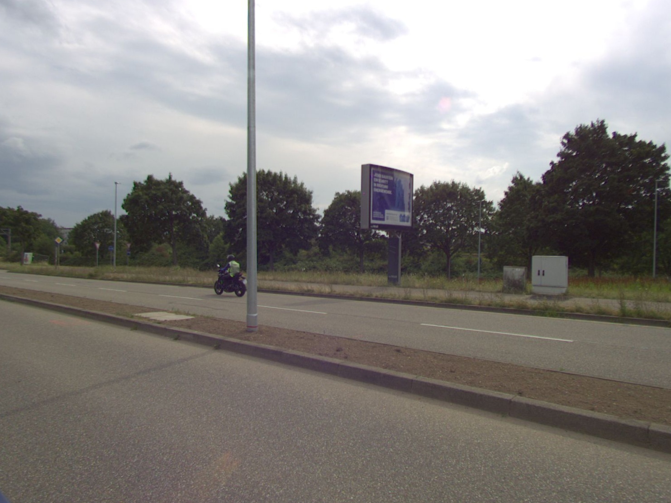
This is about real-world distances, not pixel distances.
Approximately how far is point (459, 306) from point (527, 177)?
2139 inches

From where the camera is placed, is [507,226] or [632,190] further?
[507,226]

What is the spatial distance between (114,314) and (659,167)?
44.5m

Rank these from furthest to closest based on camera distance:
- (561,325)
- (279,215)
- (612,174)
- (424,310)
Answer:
(279,215), (612,174), (424,310), (561,325)

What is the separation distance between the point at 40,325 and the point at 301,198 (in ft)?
140

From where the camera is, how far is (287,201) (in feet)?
166

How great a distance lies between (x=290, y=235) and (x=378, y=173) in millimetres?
32115

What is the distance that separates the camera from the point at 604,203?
3770 centimetres

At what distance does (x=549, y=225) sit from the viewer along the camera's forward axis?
39.5 m

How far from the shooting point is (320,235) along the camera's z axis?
52.7 meters

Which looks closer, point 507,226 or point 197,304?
point 197,304

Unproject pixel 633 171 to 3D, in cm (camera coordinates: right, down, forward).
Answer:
(2496, -652, 3829)

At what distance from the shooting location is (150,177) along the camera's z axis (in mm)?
51571

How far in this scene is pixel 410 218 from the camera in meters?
22.6

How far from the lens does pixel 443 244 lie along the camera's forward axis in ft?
192

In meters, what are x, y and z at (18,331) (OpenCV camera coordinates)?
(-6.35, 1.55, 8.94)

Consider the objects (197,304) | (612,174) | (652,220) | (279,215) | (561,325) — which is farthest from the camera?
(279,215)

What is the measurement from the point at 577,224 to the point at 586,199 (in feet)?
10.1

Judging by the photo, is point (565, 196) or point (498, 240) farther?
point (498, 240)

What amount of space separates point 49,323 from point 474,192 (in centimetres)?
5319

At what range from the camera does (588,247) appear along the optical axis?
1664 inches

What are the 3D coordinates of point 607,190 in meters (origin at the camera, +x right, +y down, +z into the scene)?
(22.17, -4.86, 37.21)

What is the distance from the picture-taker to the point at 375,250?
179 feet
